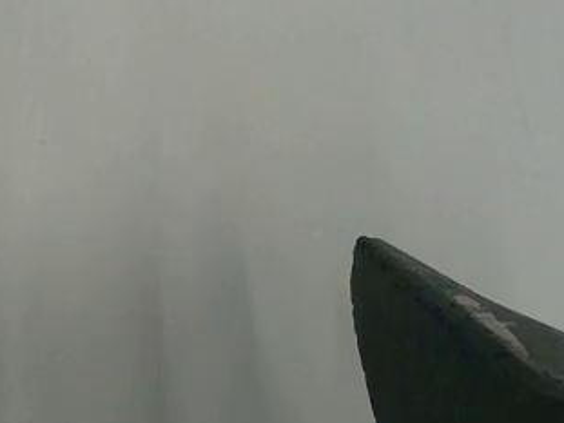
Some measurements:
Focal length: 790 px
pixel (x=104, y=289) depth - 20 cm
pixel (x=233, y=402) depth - 20 cm
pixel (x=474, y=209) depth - 23 cm
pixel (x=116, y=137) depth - 22 cm
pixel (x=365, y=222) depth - 22 cm
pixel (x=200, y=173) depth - 22 cm
